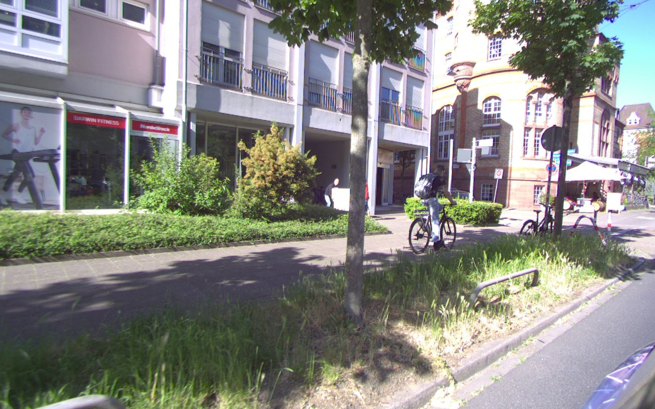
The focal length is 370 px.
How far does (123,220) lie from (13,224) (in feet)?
5.06

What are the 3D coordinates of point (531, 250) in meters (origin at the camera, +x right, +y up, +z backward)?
(3.58, -0.78, -6.47)

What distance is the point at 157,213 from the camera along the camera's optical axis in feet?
23.3

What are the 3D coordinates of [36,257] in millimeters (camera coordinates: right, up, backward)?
(-4043, -708, -5066)

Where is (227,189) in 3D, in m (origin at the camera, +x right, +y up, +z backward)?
(-2.64, 0.37, -9.61)

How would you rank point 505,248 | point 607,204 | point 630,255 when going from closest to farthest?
point 505,248 < point 630,255 < point 607,204

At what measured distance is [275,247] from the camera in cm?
718

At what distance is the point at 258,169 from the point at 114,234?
2.92m

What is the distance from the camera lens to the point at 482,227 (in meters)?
12.9

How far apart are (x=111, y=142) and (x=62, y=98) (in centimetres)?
764

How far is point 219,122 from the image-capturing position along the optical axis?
43.2ft

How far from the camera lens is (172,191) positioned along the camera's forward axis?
7655mm

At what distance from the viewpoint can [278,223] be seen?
318 inches

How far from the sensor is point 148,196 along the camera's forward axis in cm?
824

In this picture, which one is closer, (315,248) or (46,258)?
(46,258)

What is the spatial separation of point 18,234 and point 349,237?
6150 mm

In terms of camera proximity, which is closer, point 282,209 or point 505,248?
point 505,248

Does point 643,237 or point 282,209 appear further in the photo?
point 643,237

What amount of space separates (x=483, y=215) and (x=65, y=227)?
12374mm

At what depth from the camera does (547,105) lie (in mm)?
29234

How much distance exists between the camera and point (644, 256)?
868 cm

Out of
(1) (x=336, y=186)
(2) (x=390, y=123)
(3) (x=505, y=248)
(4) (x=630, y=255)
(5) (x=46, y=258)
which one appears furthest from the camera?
(2) (x=390, y=123)

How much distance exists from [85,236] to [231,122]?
8245 millimetres
